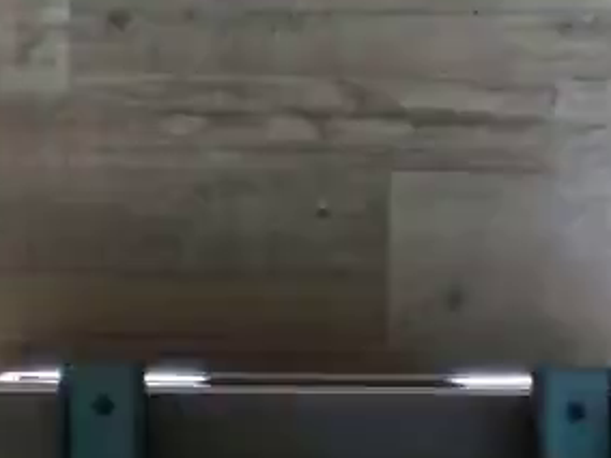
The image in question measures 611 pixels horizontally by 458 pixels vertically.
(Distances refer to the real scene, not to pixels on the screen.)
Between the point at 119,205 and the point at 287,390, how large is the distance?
14.25 inches

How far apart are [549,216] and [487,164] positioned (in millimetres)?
61

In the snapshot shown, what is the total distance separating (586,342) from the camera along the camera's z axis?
3.271 ft

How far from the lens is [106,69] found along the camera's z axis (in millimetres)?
987

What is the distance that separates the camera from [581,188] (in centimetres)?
99.2

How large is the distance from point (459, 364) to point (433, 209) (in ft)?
0.392

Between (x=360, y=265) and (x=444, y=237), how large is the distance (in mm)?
67

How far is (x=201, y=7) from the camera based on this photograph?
986 millimetres

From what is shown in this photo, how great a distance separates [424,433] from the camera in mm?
669

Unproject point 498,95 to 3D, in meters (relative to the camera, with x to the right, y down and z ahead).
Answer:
(0.146, -0.101, 0.988)

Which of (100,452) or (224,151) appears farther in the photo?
(224,151)

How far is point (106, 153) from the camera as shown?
0.990 metres

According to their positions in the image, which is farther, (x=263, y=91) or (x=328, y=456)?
(x=263, y=91)

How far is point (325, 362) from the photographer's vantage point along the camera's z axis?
996mm

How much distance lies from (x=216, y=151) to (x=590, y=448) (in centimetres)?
43.1

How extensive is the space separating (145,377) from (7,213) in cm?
38.1

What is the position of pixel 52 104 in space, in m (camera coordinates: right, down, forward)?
(-0.195, -0.096, 0.988)

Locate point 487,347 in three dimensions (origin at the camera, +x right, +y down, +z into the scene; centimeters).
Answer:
(13.8, 9.0, 99.7)

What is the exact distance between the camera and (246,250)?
3.257ft

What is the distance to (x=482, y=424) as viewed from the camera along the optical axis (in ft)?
2.201

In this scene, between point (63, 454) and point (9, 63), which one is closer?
point (63, 454)
